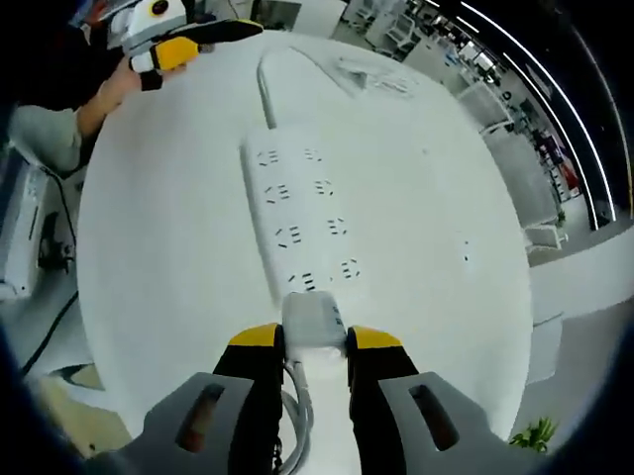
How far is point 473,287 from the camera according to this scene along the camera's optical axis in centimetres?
31.1

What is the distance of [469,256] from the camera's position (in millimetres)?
327

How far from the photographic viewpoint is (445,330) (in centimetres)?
26.2

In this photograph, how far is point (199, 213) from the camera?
0.647ft

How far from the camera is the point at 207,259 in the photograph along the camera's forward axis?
18.8 cm

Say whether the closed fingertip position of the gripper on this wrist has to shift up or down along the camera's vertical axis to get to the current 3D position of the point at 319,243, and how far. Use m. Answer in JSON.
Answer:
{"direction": "up", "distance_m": 0.048}

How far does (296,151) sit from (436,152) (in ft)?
1.116

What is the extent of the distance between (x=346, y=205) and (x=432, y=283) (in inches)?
6.92

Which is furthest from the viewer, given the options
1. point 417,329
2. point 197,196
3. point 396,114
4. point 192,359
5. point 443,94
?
point 443,94

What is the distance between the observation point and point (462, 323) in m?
0.279

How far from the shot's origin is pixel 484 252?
357 millimetres

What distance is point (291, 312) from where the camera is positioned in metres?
0.119

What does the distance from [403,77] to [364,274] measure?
0.498m

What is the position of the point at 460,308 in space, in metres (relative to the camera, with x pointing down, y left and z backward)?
(0.126, -0.251, -0.285)

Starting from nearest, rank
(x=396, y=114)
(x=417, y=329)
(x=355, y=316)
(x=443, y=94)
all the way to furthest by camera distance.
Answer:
(x=355, y=316), (x=417, y=329), (x=396, y=114), (x=443, y=94)

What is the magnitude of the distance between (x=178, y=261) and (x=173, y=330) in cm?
7.0

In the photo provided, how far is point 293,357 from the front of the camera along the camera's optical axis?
9.3cm

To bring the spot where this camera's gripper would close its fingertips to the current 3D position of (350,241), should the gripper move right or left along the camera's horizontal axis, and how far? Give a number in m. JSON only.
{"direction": "right", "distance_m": 0.025}

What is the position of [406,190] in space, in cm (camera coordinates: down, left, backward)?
(-7.2, -14.4, -30.6)

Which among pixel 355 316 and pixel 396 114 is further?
pixel 396 114

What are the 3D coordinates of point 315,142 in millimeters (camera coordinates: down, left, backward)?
(-118, 0, -249)

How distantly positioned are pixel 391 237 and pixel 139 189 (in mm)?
327

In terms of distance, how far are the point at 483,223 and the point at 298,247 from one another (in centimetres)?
46.6

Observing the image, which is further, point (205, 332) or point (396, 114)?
point (396, 114)

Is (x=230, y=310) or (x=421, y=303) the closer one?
(x=230, y=310)

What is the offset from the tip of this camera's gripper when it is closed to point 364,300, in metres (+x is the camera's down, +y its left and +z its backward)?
(0.020, -0.045, -0.103)

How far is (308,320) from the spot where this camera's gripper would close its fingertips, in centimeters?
2.4
